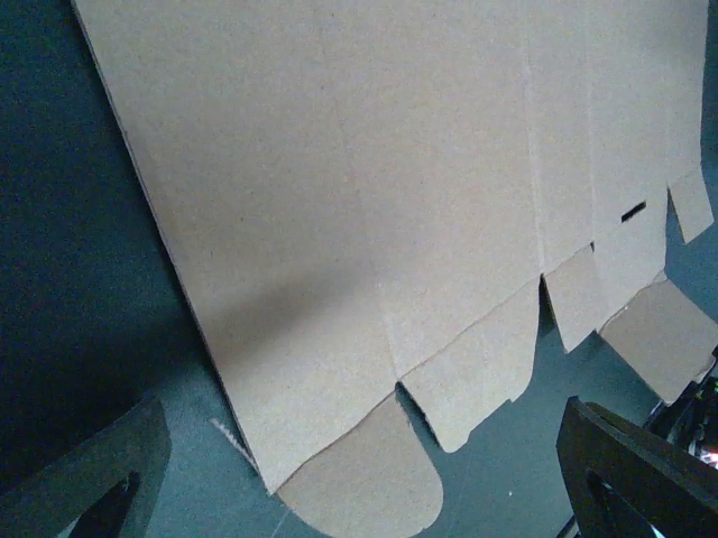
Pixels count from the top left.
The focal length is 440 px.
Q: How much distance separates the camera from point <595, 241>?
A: 220 mm
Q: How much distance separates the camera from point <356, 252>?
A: 126 mm
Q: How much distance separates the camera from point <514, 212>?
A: 172 mm
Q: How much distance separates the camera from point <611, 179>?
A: 224 mm
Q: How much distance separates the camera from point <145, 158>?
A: 87 mm
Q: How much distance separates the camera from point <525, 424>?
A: 205 mm
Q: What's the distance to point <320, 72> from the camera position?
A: 109 mm
